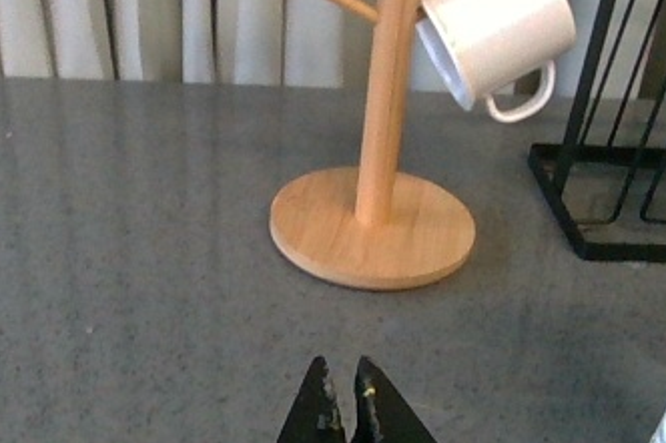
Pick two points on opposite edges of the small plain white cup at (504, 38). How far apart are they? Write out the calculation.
Actual span ≈ 8.0 cm
Edge pixels: (439, 73), (569, 5)
Span in the image = √((569 − 439)² + (73 − 5)²) = 147 px
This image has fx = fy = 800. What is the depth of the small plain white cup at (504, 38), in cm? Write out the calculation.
Depth = focal length × actual span / span in the image = 800 × 8.0 / 147 = 43.5 cm
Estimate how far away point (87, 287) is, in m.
0.46
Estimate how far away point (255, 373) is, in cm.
39.8
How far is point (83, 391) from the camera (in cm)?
38.3
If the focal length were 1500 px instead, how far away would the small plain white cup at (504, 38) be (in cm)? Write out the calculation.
Depth = focal length × actual span / span in the image = 1500 × 8.0 / 147 = 81.6 cm
